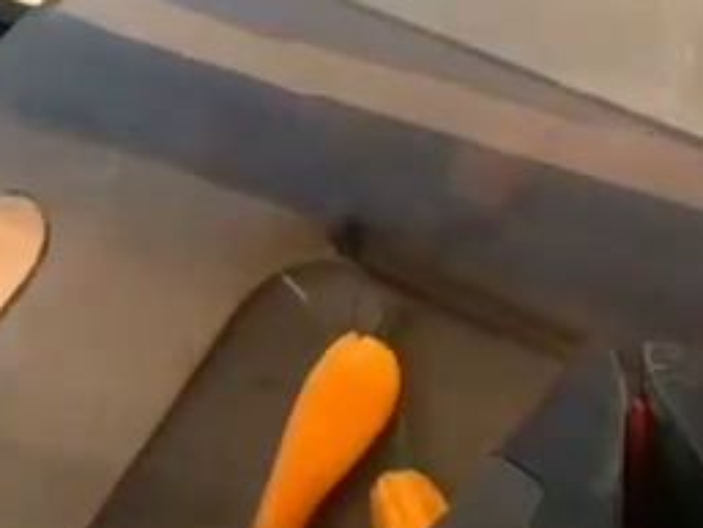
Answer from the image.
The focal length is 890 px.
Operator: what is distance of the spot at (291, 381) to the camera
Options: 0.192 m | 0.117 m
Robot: 0.192 m
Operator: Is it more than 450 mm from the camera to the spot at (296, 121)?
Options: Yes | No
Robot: No
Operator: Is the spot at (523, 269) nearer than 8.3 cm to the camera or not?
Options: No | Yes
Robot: No
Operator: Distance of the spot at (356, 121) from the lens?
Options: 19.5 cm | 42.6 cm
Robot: 19.5 cm
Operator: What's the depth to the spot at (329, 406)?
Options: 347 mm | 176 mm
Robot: 176 mm
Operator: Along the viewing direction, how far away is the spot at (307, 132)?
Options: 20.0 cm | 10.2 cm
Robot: 20.0 cm
